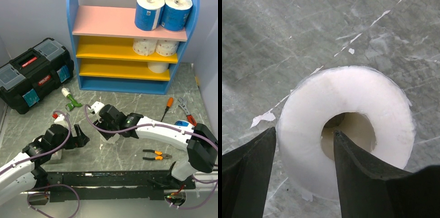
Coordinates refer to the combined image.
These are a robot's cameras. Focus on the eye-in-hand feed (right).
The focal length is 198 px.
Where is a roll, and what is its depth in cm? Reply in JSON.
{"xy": [369, 105], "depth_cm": 14.0}
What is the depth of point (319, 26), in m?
0.225
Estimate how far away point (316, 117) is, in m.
0.140
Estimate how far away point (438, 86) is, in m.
0.246
